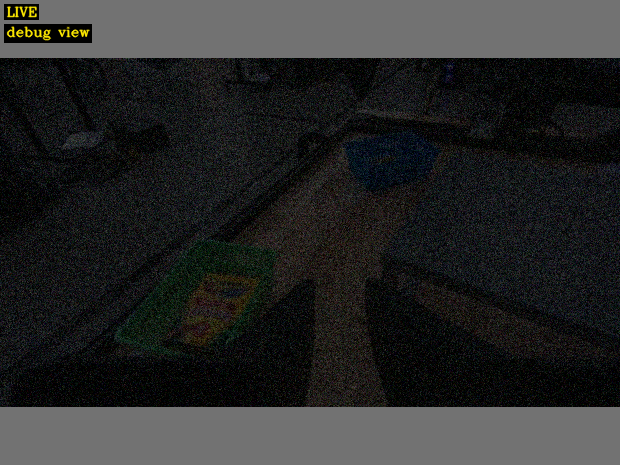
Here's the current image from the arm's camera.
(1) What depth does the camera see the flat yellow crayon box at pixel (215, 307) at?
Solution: Estimated at 34.4 centimetres.
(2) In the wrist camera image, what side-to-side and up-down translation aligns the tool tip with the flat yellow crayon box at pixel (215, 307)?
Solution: 11.7 centimetres left and 13.7 centimetres down to line up with the flat yellow crayon box at pixel (215, 307).
